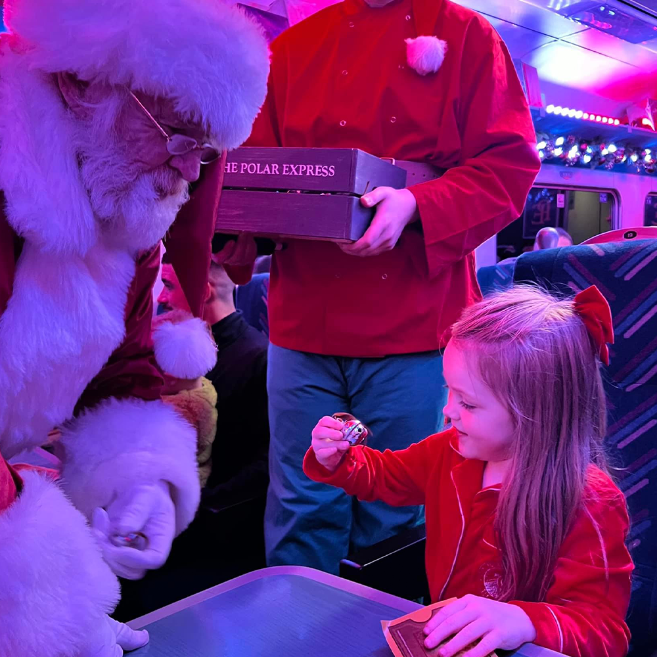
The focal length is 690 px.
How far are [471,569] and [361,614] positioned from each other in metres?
0.28

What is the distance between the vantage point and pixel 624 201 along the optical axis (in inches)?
319

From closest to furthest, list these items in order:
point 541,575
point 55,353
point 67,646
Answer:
1. point 67,646
2. point 55,353
3. point 541,575

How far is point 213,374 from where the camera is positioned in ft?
7.57

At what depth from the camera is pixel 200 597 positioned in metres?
0.88

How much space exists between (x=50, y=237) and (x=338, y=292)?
675 mm

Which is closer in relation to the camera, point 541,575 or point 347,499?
point 541,575

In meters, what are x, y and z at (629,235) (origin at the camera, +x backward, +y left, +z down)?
(-2.36, -1.04, -0.32)

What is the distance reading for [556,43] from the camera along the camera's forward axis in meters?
5.71

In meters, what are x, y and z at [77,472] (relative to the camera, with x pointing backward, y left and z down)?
(-0.85, 0.31, 0.18)

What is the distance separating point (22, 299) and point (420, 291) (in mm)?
733

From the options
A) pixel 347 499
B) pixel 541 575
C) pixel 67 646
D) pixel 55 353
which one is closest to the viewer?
pixel 67 646

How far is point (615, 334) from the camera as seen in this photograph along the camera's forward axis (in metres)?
1.19

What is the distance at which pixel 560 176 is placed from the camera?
7.11 meters

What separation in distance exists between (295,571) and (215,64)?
66cm

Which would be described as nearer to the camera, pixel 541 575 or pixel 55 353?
pixel 55 353

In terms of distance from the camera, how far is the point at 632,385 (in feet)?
3.83

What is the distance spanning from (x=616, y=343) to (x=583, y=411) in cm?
22

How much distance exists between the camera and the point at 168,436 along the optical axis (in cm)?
89

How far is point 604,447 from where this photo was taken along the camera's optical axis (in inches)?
46.3

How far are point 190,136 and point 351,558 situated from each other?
1.99 ft

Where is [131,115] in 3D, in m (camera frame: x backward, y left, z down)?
(-0.73, 0.21, -0.23)

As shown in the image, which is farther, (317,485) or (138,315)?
(317,485)
